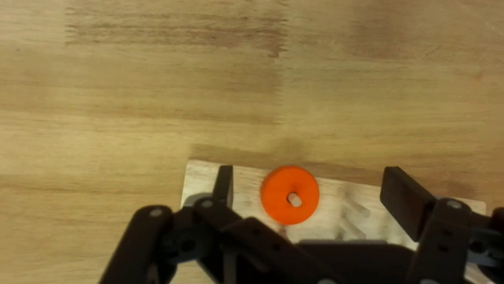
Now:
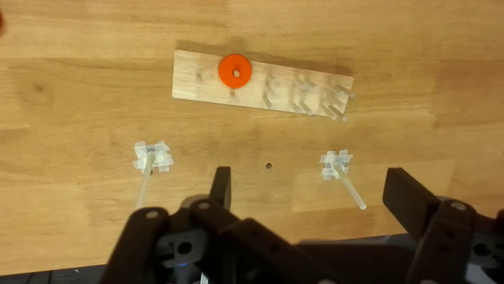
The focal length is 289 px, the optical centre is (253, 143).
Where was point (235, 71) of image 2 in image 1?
[293, 197]
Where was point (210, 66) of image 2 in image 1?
[246, 186]
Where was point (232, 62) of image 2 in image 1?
[286, 180]
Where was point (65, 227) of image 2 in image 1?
out of view
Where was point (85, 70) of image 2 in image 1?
[29, 196]
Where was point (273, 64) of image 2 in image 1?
[352, 182]
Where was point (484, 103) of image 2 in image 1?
out of view
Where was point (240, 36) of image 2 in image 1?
[296, 138]
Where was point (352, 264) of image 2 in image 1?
on the gripper
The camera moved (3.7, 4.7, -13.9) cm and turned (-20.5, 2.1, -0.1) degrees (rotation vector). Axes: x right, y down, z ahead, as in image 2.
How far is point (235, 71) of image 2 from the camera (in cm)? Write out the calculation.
Match in image 1: (293, 197)
Lens distortion: small
Without the rotation = (293, 197) rotated by (20.5, -2.1, 0.1) degrees = (282, 93)
Shift in x = 282 - 235 = 47 px
Pixels from centre = 282 - 253 = 29 px
Depth = (focal length * move right - pixels from centre * move ahead) / shift = (289 * 3.7 - 29 * (-13.9)) / 47 = (1069.3 - (-403.1)) / 47 = 1472.4 / 47 = 31.3 cm
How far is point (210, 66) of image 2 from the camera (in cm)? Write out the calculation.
Match in image 1: (246, 186)
Lens distortion: small
Without the rotation = (246, 186) rotated by (20.5, -2.1, 0.1) degrees = (235, 81)
Shift in x = 235 - 210 = 25 px
Pixels from centre = 235 - 253 = -18 px
Depth = (focal length * move right - pixels from centre * move ahead) / shift = (289 * 3.7 - (-18) * (-13.9)) / 25 = (1069.3 - 250.2) / 25 = 819.1 / 25 = 32.8 cm
